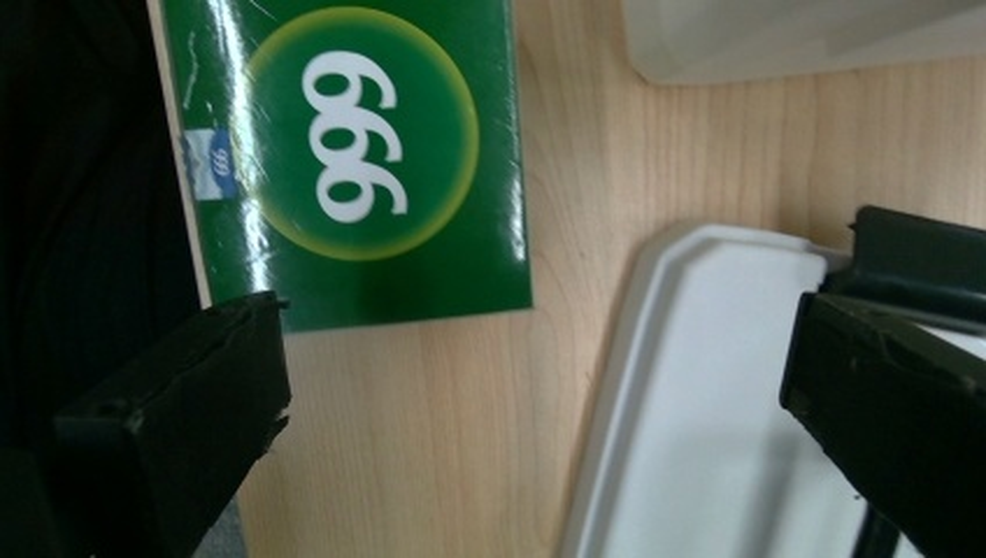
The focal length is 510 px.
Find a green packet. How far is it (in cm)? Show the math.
Position in the image: (343, 103)
Edge pixels: (184, 168), (518, 144)
Apparent size = √((518 − 184)² + (168 − 144)²) = 335 px
Physical size ≈ 7.5 cm
Depth = focal length × physical size ÷ apparent size = 510 × 7.5 ÷ 335 = 11.4 cm
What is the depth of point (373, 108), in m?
0.111
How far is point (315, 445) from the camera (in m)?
0.201
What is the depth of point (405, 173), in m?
0.114
